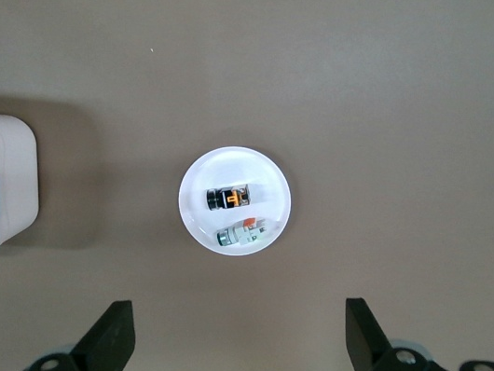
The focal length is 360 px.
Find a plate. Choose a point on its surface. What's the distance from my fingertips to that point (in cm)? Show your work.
Where the fingertips would meet: at (239, 306), depth: about 16.4 cm
Plate: at (225, 169), depth: about 59.6 cm
Ahead = object depth - fingertip depth = 59.6 - 16.4 = 43.2 cm
Right of the fingertips: about -5.2 cm
Down from the fingertips: about -6.9 cm
Total distance = sqrt(ahead^2 + right^2 + down^2) = sqrt(43.2^2 + (-5.2)^2 + (-6.9)^2) = 44.1 cm
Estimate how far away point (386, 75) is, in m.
0.565
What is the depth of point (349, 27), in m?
0.555
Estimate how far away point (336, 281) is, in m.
0.629
